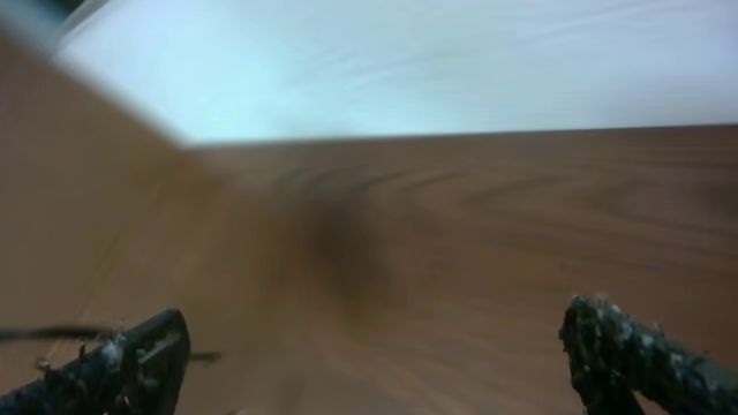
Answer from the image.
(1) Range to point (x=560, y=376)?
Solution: Roughly 33.3 cm from the viewpoint.
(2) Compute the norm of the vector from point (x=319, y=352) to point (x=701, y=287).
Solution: Roughly 40.3 cm in a straight line.
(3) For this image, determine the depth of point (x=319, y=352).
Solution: Depth: 48.7 cm.
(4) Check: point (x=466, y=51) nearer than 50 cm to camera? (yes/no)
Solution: Yes
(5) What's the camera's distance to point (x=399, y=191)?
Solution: Point (x=399, y=191) sits about 54.6 cm away.
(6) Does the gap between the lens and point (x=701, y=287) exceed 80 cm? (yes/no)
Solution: No
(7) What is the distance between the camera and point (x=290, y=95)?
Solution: Looks like 63.3 cm.
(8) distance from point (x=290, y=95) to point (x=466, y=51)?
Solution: About 33.0 cm apart.
